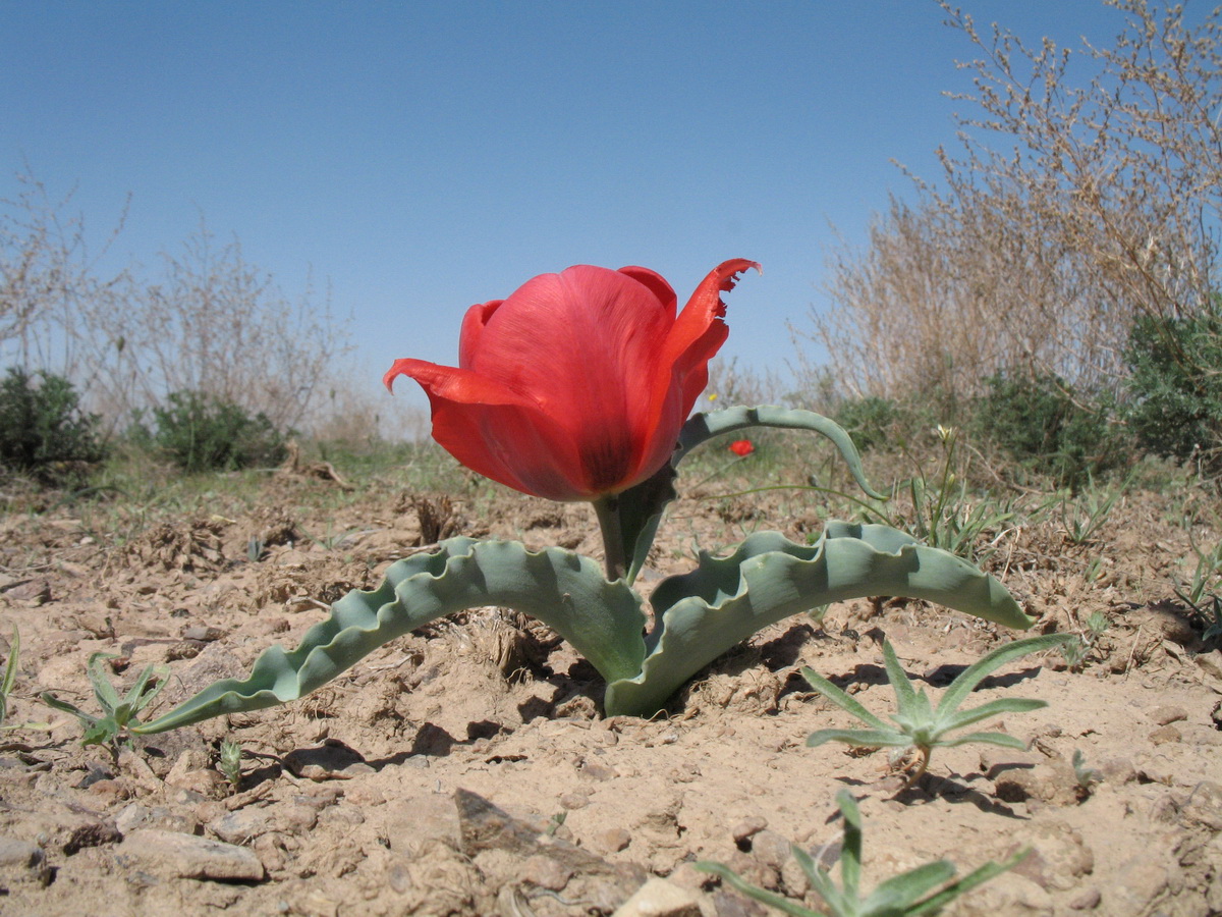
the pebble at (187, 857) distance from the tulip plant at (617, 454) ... 120 mm
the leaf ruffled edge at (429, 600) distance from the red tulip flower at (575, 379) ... 58 mm
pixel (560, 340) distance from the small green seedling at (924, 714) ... 109 mm
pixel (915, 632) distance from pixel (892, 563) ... 77 mm
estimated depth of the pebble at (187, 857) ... 211 mm
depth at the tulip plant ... 250 mm
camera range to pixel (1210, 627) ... 296 mm
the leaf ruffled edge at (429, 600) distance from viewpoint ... 239 mm
